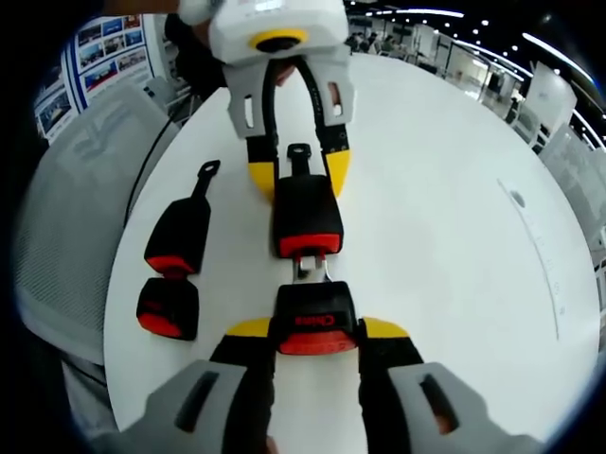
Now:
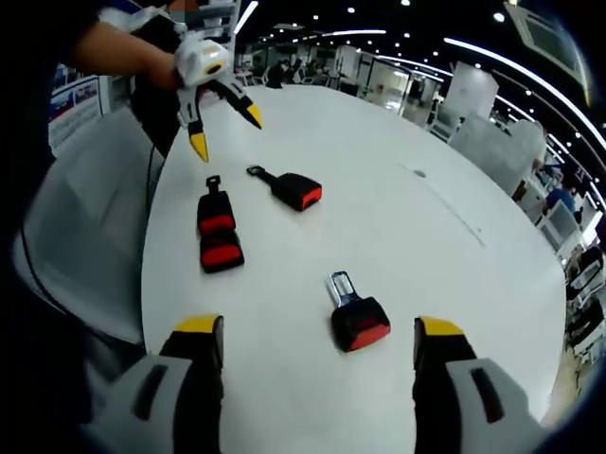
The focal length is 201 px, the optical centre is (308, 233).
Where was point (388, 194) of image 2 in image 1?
[479, 233]
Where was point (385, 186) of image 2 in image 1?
[477, 216]
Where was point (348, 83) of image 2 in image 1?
[427, 63]
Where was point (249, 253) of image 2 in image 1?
[210, 320]
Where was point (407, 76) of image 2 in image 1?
[486, 67]
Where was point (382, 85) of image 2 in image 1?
[460, 71]
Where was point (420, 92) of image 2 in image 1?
[499, 86]
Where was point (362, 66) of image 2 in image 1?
[440, 48]
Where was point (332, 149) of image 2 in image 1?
[405, 134]
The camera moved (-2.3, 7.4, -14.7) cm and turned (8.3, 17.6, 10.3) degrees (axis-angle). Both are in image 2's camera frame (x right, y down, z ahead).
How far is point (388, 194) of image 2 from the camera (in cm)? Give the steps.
Match in image 1: (479, 233)
Lens distortion: too large to triangulate
Estimated depth ≈ 36.2 cm
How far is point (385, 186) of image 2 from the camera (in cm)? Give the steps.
Match in image 1: (477, 216)
Lens distortion: too large to triangulate
Estimated depth ≈ 37.8 cm
